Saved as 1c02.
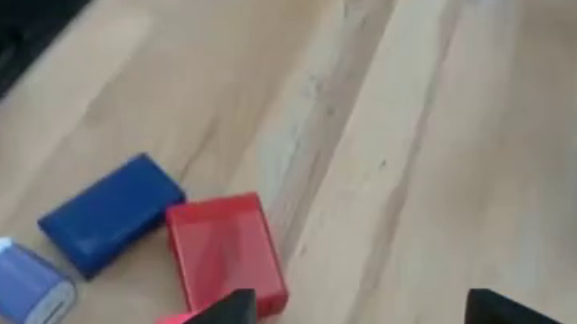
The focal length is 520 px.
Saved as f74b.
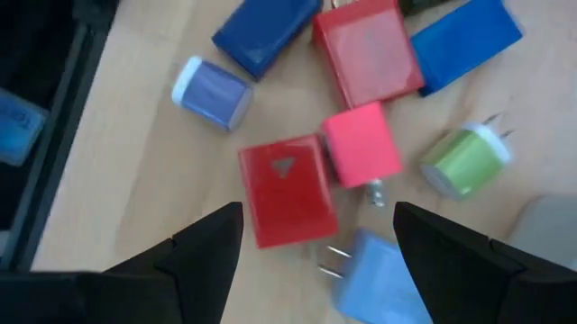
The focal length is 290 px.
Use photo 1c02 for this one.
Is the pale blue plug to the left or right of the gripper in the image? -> left
